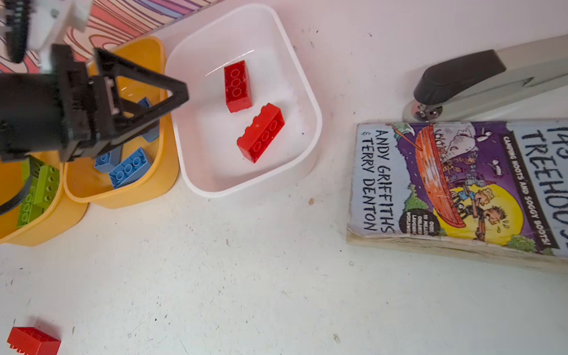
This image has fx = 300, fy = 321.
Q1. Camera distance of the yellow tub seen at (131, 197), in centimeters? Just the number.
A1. 36.5

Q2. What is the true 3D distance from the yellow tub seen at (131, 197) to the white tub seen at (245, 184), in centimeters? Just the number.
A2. 17.5

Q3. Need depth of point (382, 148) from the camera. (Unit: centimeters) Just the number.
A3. 33.7

